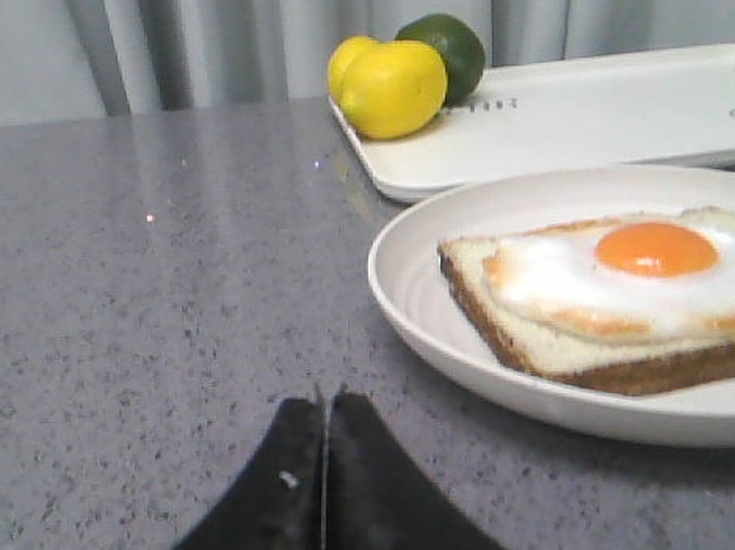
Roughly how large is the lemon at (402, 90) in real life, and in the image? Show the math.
Real size ≈ 7.3 cm
Endpoints: (342, 90), (445, 90)
Apparent size = 445 − 342 = 103 px
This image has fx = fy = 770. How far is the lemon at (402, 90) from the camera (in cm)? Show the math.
Distance = focal length × real size ÷ apparent size = 770 × 7.3 ÷ 103 = 54.6 cm
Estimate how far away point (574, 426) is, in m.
0.218
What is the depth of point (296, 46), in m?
0.688
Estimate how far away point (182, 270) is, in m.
0.374
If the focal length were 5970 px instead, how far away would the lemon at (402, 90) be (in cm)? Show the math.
Distance = focal length × real size ÷ apparent size = 5970 × 7.3 ÷ 103 = 423.1 cm
